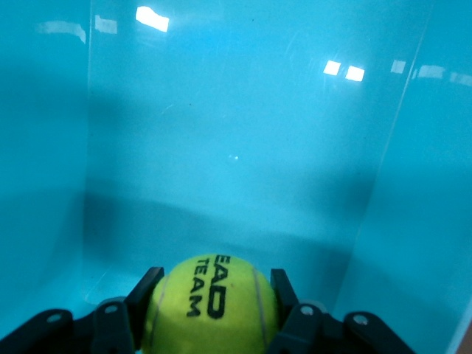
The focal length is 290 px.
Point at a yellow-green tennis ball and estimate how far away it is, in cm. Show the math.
Location: (214, 306)
Edge pixels: (150, 304), (276, 304)
Size in the image = 276 − 150 = 126 px
True size ≈ 5.5 cm
Distance = focal length × true size / size in the image = 290 × 5.5 / 126 = 12.7 cm
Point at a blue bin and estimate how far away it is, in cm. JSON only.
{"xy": [292, 136], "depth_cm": 20.9}
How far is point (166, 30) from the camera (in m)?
0.190
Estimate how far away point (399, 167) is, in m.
0.190
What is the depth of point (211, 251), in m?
0.236
